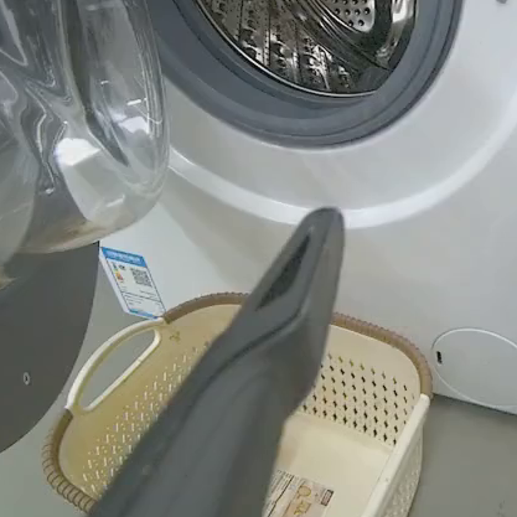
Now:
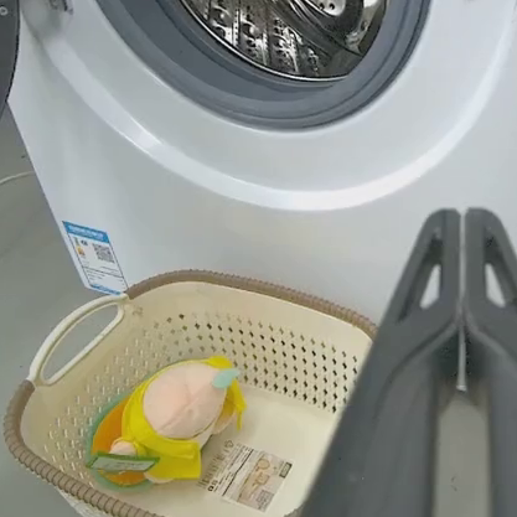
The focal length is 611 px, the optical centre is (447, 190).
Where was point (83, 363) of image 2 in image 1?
[122, 390]
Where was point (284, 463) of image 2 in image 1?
[325, 490]
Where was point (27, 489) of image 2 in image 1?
out of view
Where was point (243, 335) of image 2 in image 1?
hidden
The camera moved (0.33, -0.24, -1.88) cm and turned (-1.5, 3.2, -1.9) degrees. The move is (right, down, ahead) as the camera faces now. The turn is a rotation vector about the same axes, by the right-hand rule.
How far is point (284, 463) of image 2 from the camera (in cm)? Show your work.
Match in image 1: (325, 490)
Lens distortion: small
Corrected for the turn = (325, 490) rotated by (1.5, -3.2, 1.9) degrees = (281, 469)
Parallax in y = 469 − 463 = 6 px, too small to triangulate
Depth by eye ≈ 61.6 cm
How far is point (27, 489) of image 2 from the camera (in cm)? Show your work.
Match in image 1: out of view, so can't triangulate
Depth by eye ≈ 59.4 cm
